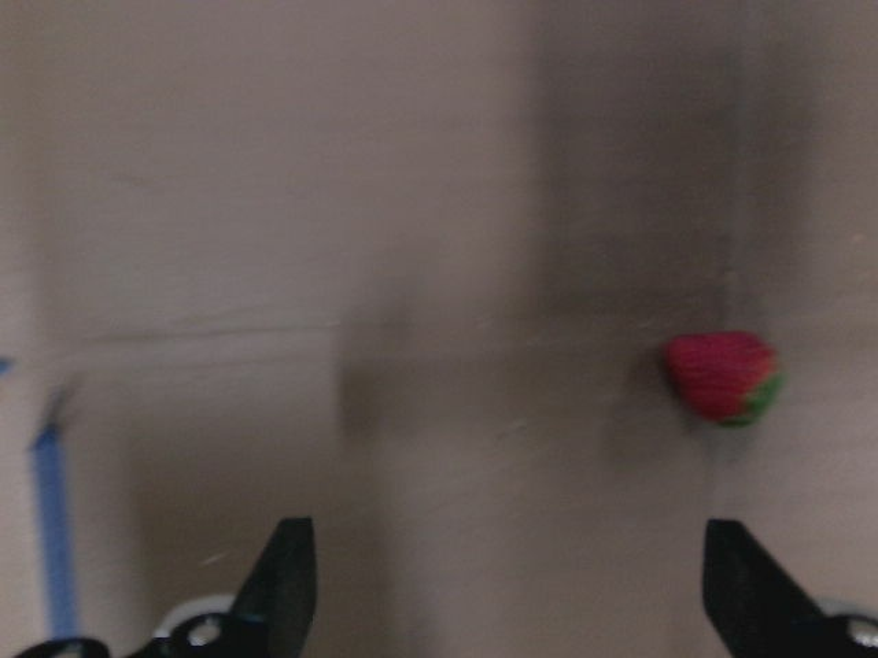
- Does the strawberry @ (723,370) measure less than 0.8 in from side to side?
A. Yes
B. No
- B. No
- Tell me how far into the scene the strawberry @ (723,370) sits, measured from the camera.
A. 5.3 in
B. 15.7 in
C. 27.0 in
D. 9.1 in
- D. 9.1 in
